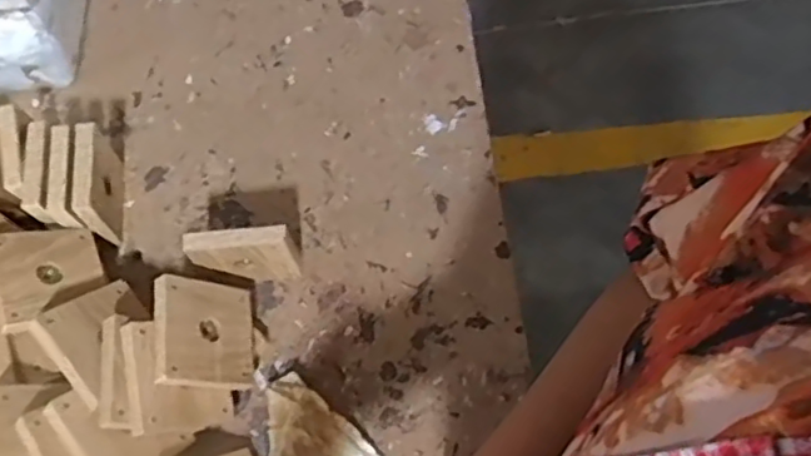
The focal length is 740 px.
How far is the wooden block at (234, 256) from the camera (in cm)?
63.0
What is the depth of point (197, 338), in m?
0.585
